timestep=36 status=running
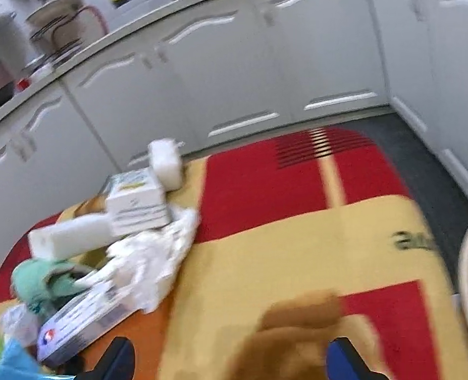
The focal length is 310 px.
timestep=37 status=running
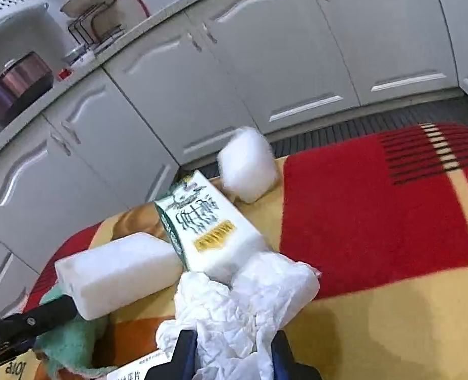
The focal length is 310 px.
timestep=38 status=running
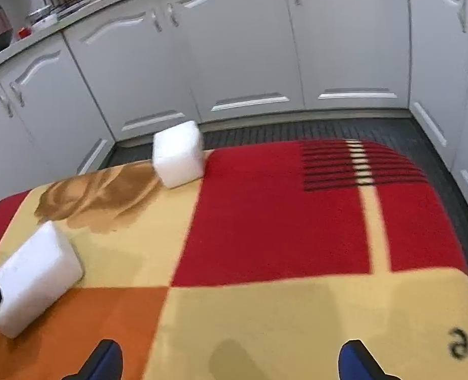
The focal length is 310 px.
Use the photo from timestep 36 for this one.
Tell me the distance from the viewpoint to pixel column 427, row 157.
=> Maybe 1.002 m.
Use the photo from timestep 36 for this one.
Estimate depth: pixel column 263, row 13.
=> I'd say 1.107 m.
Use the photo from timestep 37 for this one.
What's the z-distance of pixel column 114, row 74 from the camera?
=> Its depth is about 1.270 m.
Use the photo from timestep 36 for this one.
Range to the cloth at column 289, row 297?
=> It's 0.193 m away.
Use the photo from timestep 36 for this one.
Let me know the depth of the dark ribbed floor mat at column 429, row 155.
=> About 1.002 m.
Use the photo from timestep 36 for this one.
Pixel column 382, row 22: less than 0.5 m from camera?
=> nope
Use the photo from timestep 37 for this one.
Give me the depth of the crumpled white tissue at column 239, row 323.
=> Its depth is about 0.104 m.
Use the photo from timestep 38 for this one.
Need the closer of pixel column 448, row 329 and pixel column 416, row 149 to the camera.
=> It looks like pixel column 448, row 329 is nearer.
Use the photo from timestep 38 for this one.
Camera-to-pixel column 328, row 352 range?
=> Looks like 0.136 m.
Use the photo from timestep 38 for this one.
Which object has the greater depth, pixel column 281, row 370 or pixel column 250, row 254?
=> pixel column 250, row 254
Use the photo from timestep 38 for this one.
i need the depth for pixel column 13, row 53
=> Its depth is about 0.825 m.
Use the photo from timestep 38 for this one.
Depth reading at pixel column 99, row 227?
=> I'd estimate 0.256 m.
